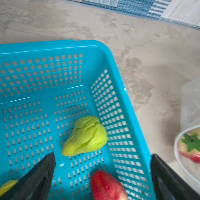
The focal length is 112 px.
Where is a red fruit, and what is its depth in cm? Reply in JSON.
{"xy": [108, 185], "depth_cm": 19.8}
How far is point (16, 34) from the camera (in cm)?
27.7
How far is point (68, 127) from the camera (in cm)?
24.5
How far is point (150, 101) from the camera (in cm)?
32.9
